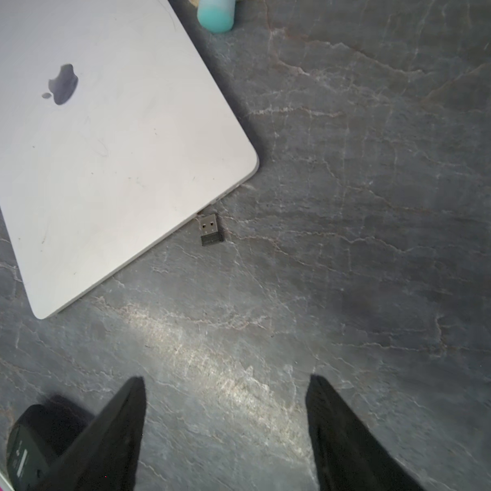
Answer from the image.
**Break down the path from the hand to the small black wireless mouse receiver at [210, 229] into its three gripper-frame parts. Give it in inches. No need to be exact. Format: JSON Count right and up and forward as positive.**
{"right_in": 0, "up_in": 0, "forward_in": 4}

